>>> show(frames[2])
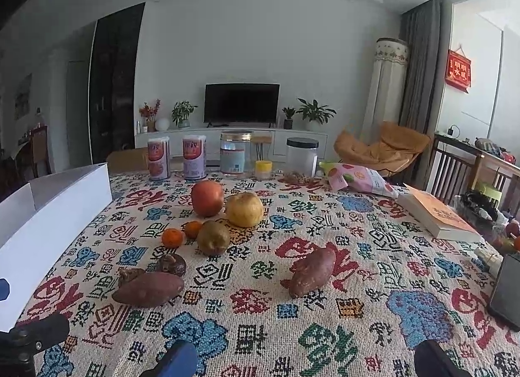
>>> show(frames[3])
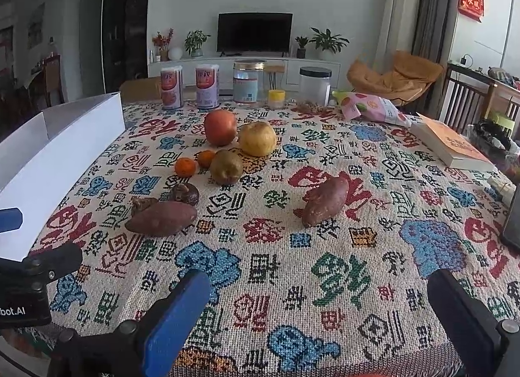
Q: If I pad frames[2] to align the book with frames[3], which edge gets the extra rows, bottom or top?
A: Bottom.
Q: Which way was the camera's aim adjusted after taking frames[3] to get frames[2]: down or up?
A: Up.
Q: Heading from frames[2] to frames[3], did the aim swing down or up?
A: Down.
